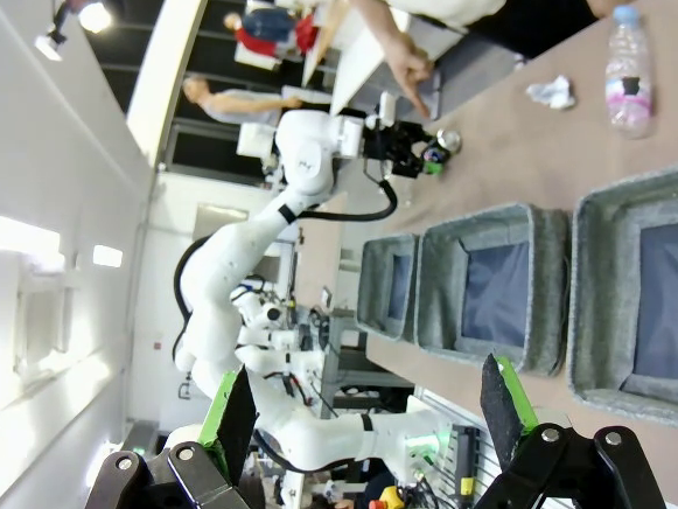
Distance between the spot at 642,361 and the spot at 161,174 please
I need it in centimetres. 581 cm
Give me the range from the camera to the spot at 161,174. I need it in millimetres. 5370 mm
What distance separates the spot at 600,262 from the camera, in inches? 16 in
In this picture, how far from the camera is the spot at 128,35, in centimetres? 481 cm
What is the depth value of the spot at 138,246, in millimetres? 5110 mm
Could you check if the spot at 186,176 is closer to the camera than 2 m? no
